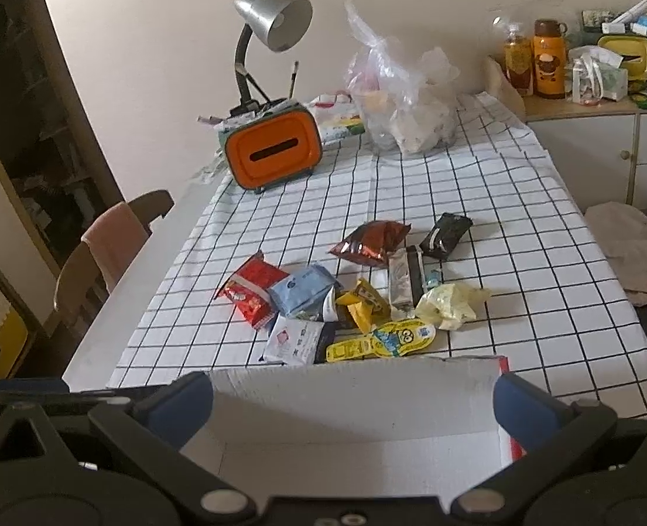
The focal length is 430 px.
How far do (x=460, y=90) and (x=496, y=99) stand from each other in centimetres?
14.4

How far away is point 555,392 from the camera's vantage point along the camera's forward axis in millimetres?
358

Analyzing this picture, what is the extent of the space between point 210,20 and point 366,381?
1.121 metres

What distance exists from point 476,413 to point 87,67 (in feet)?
4.744

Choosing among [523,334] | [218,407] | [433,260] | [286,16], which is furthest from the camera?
[286,16]

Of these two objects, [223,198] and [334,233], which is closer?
[334,233]

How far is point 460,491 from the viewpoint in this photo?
0.312 metres

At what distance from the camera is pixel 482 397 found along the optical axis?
317mm

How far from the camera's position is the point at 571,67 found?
803 mm

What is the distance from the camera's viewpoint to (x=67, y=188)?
306.5 centimetres

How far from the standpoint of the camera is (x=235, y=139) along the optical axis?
79.8cm

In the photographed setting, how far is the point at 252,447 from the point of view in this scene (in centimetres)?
40.0

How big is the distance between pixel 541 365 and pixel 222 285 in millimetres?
418

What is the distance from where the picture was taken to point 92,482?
0.181 feet

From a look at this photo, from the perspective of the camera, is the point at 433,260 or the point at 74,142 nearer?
the point at 433,260

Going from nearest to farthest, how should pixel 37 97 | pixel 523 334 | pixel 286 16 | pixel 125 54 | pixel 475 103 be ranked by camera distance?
pixel 523 334
pixel 286 16
pixel 475 103
pixel 125 54
pixel 37 97

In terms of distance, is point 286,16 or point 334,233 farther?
point 286,16

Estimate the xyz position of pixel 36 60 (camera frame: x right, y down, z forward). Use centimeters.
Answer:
(-209.4, -145.7, 238.2)

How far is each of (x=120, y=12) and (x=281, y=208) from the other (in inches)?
34.82

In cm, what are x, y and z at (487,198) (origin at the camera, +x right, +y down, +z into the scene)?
(25.8, -10.3, 65.2)

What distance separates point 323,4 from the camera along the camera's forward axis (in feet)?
3.344

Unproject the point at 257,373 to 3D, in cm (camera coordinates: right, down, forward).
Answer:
(-5.4, 8.9, 34.1)

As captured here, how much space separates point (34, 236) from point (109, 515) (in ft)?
8.368
